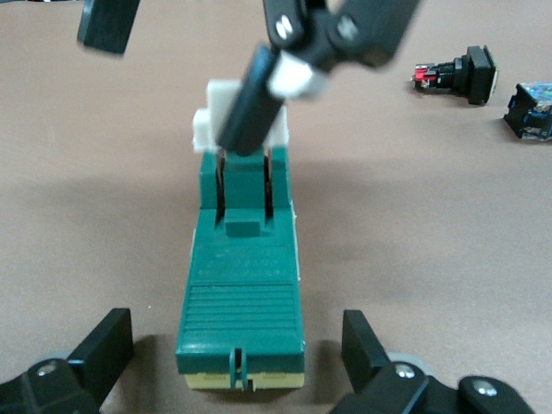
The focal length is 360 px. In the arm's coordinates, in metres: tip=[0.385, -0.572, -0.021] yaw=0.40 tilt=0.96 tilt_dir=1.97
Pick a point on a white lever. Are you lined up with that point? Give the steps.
White lever: pixel (214, 119)
Where the gripper would land if lowered straight down: (236, 331)
Offset right in the picture ≈ -0.007 m
Offset up in the picture ≈ 0.057 m
Picture right, in the arm's axes = (cos(yaw), sin(yaw)) = (cos(0.40), sin(0.40)) = (0.921, 0.389)
Picture up, in the arm's axes = (-sin(yaw), cos(yaw)) = (-0.389, 0.921)
Move = offset right × picture right + offset up × picture up = -0.007 × (0.921, 0.389) + 0.057 × (-0.389, 0.921) = (-0.029, 0.050) m
Goal = tip + move = (0.385, -0.572) + (-0.029, 0.050) = (0.356, -0.522) m
Distance to move = √((-0.029)² + 0.050²) = 0.058 m
Lined up (within 0.02 m)? 0.058 ≥ 0.02, so no
